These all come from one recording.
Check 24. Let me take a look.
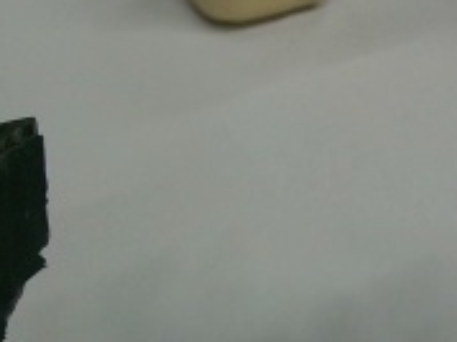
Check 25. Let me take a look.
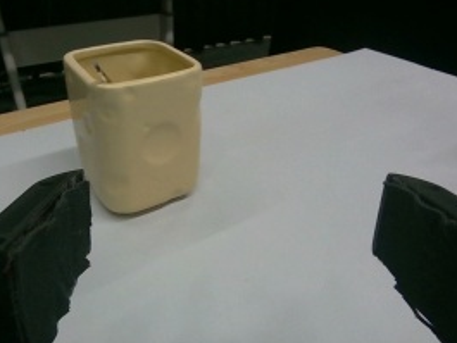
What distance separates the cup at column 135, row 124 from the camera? About 244 millimetres from the camera.
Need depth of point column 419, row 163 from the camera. Its depth is about 393 millimetres.
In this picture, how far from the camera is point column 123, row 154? 252 millimetres, roughly.
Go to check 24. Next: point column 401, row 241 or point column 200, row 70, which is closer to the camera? It's point column 401, row 241.
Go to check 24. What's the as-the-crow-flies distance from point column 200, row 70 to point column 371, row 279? Estimated: 134 millimetres.
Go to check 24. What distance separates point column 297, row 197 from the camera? Maybe 221 millimetres.
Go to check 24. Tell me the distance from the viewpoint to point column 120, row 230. Roughly 211 millimetres from the viewpoint.
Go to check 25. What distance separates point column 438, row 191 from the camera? Maybe 90 millimetres.
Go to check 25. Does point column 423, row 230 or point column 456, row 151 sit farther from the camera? It's point column 456, row 151.
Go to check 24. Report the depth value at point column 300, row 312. Maybe 189 millimetres.
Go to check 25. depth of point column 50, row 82 1966 millimetres or so.
